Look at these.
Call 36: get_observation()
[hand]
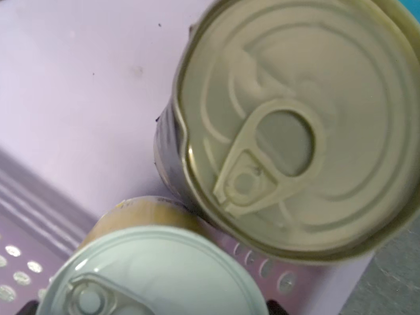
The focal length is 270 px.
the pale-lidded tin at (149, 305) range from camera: 7 cm
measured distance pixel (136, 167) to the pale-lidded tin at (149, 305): 10 cm
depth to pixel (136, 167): 16 cm
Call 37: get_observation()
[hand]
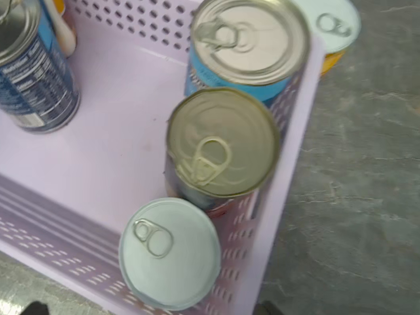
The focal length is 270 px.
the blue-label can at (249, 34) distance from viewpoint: 21 cm
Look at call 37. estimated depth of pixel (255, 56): 21 cm
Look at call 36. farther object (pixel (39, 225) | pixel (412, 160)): pixel (39, 225)
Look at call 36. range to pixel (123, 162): 16 cm
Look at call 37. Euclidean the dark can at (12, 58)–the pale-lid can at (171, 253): 18 cm
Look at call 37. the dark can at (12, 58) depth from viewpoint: 17 cm
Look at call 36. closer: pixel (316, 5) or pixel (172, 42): pixel (316, 5)
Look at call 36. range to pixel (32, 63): 15 cm
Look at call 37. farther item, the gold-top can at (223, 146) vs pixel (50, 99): pixel (50, 99)
